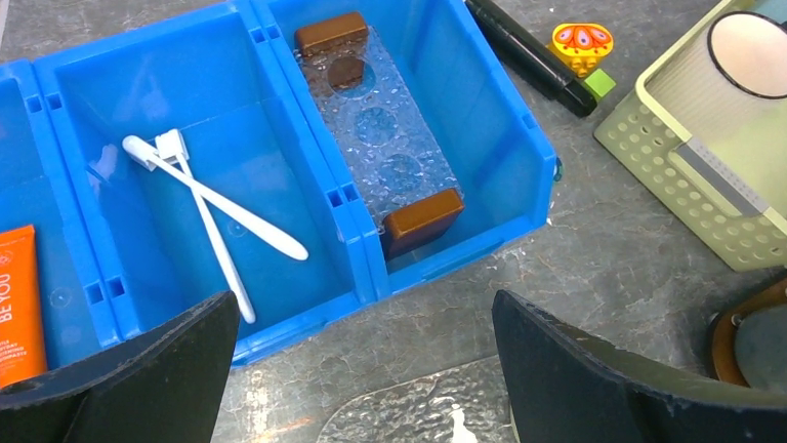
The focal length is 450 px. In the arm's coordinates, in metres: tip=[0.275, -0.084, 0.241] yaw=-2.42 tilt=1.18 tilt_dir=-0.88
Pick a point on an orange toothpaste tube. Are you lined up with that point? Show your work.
Orange toothpaste tube: at (6, 260)
Going straight down, the gripper lands at: (345, 352)
Gap right in the picture ~ -0.269 m
Gap up in the picture ~ 0.069 m
Picture right, in the arm's axes = (cos(yaw), sin(yaw)) = (cos(-2.42), sin(-2.42)) = (-0.751, -0.661)
Picture up, in the arm's axes = (-sin(yaw), cos(yaw)) = (0.661, -0.751)
Move = gap right * picture right + gap up * picture up = -0.269 * (-0.751, -0.661) + 0.069 * (0.661, -0.751) = (0.248, 0.126) m
New position = tip + move = (0.275, -0.084) + (0.248, 0.126) = (0.523, 0.042) m
Distance to move = sqrt(0.248**2 + 0.126**2) = 0.278 m
Lined up (within 0.02 m)? 0.278 >= 0.02, so no
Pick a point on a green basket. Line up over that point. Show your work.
Green basket: at (727, 185)
Going straight down, the gripper lands at: (345, 352)
Gap right in the picture ~ 0.302 m
Gap up in the picture ~ 0.123 m
Picture right, in the arm's axes = (cos(yaw), sin(yaw)) = (cos(-2.42), sin(-2.42)) = (-0.751, -0.661)
Picture up, in the arm's axes = (-sin(yaw), cos(yaw)) = (0.661, -0.751)
Move = gap right * picture right + gap up * picture up = 0.302 * (-0.751, -0.661) + 0.123 * (0.661, -0.751) = (-0.145, -0.292) m
New position = tip + move = (0.275, -0.084) + (-0.145, -0.292) = (0.130, -0.376) m
Distance to move = sqrt((-0.145)**2 + (-0.292)**2) = 0.326 m
Lined up to begin with (within 0.02 m)? 0.326 >= 0.02, so no
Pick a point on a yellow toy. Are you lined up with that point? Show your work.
Yellow toy: at (582, 41)
Going straight down, the gripper lands at: (345, 352)
Gap right in the picture ~ 0.231 m
Gap up in the picture ~ 0.297 m
Picture right, in the arm's axes = (cos(yaw), sin(yaw)) = (cos(-2.42), sin(-2.42)) = (-0.751, -0.661)
Picture up, in the arm's axes = (-sin(yaw), cos(yaw)) = (0.661, -0.751)
Move = gap right * picture right + gap up * picture up = 0.231 * (-0.751, -0.661) + 0.297 * (0.661, -0.751) = (0.023, -0.376) m
New position = tip + move = (0.275, -0.084) + (0.023, -0.376) = (0.298, -0.460) m
Distance to move = sqrt(0.023**2 + (-0.376)**2) = 0.377 m
Lined up (within 0.02 m)? 0.377 >= 0.02, so no
